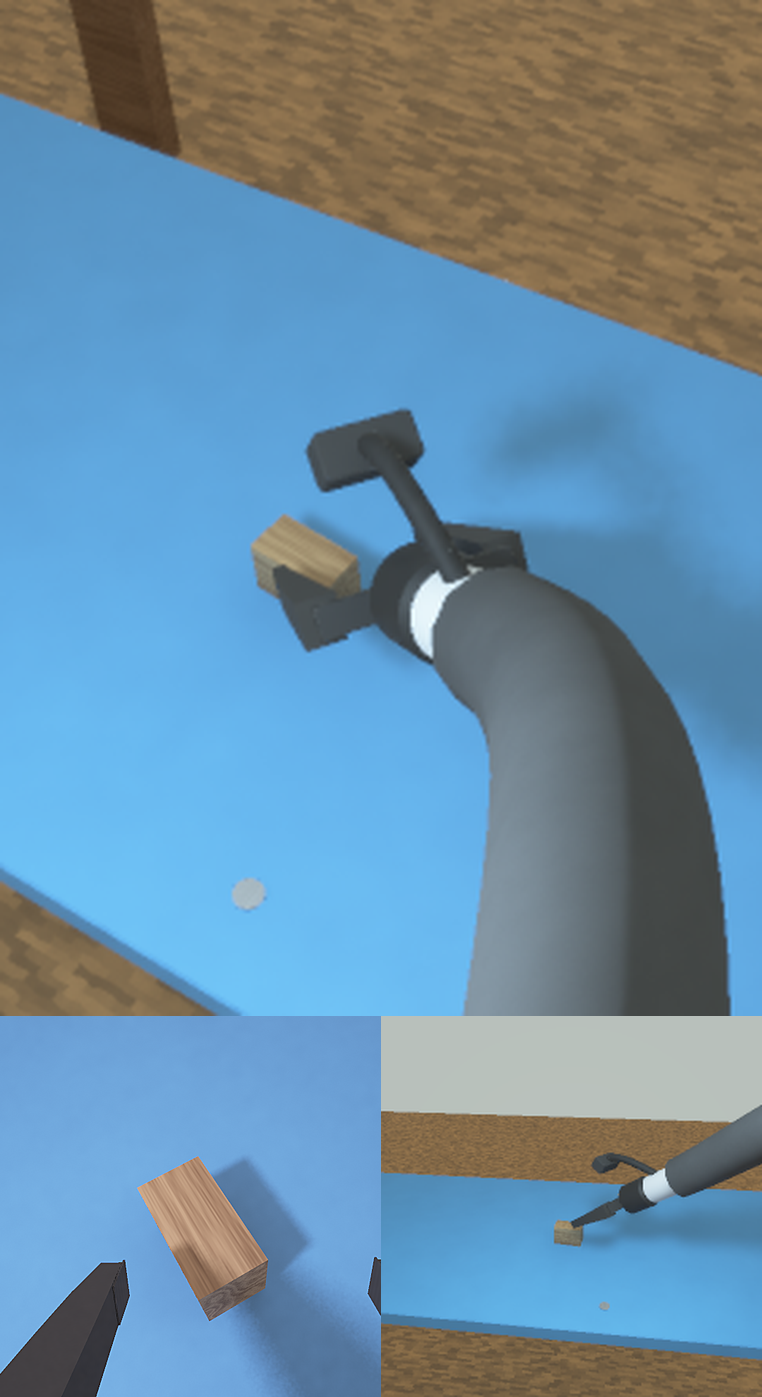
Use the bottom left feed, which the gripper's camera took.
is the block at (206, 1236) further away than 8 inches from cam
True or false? False
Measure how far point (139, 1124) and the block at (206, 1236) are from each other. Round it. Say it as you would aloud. Five inches
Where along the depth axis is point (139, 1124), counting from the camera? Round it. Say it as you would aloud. Ten inches
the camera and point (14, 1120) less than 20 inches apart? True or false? True
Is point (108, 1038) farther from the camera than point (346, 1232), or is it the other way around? Point (108, 1038)
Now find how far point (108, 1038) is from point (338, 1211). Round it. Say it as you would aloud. Nine inches
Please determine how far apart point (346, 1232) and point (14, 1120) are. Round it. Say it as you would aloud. Nine inches
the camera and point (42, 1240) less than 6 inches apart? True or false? False
